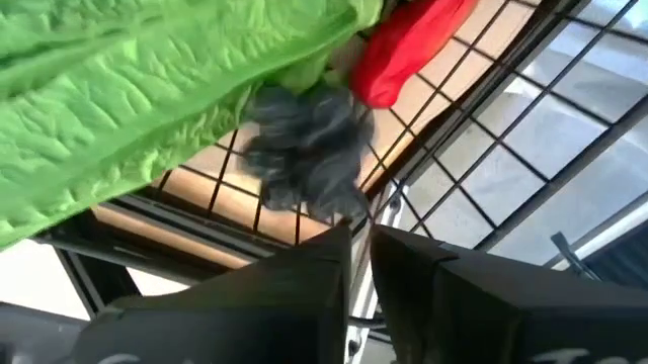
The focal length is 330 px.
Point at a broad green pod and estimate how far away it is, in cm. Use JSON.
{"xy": [153, 92], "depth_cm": 10.0}
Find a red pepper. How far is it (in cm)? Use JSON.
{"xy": [410, 46], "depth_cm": 18.3}
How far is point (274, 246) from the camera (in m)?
0.29
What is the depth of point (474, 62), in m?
0.23
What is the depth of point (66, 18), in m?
0.09
